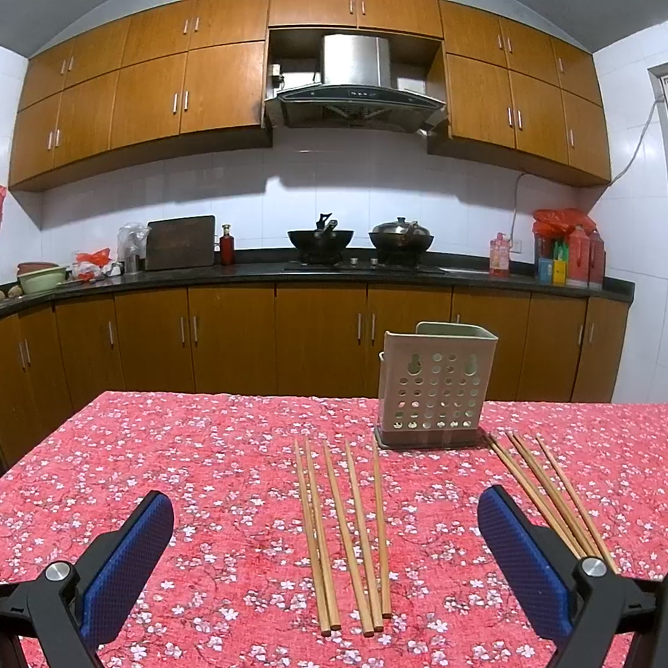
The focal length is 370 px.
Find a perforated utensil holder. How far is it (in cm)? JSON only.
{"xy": [434, 374], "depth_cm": 40.6}
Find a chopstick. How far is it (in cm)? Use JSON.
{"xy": [351, 468], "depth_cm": 39.4}
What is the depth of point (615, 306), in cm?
152.8
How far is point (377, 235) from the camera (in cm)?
166.5
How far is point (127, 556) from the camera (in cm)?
7.9
